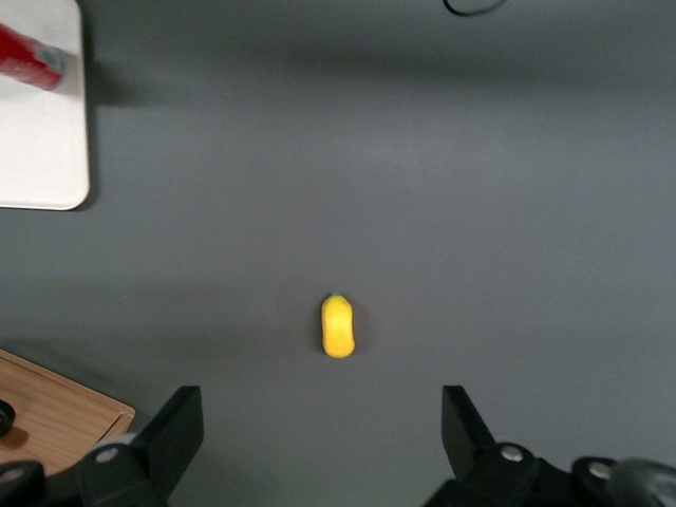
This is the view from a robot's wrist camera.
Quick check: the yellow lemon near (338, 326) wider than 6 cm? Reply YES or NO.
NO
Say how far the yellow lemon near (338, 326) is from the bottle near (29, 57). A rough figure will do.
46 cm
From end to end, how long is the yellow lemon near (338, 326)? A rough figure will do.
9 cm
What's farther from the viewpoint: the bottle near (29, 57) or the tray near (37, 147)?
the tray
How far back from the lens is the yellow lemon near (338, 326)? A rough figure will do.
53 cm
